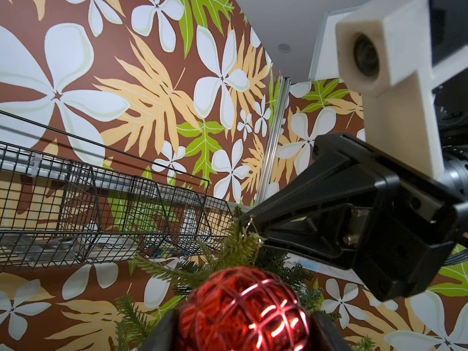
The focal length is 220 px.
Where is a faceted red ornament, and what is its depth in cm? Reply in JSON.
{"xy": [242, 343], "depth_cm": 6.6}
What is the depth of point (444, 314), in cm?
62.1
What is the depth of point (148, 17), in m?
0.451
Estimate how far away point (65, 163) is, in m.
0.359
